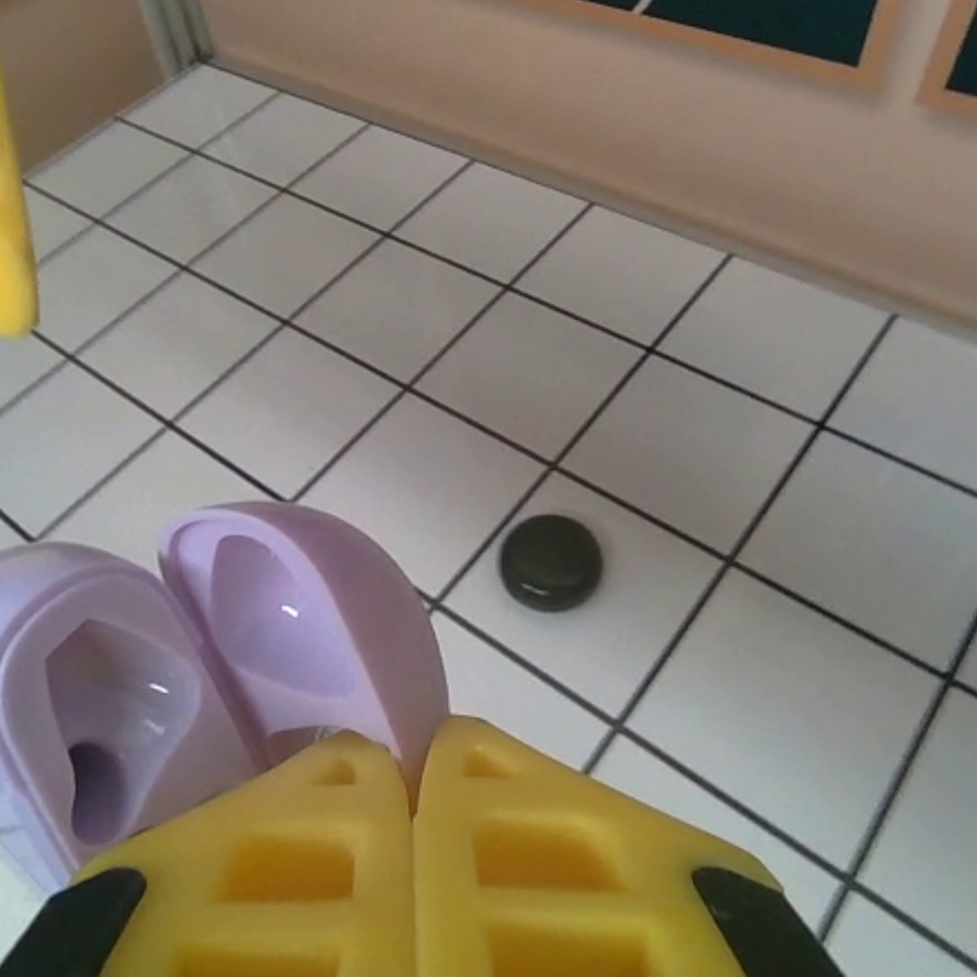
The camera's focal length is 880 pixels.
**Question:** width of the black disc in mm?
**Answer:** 48

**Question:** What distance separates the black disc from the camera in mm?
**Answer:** 408

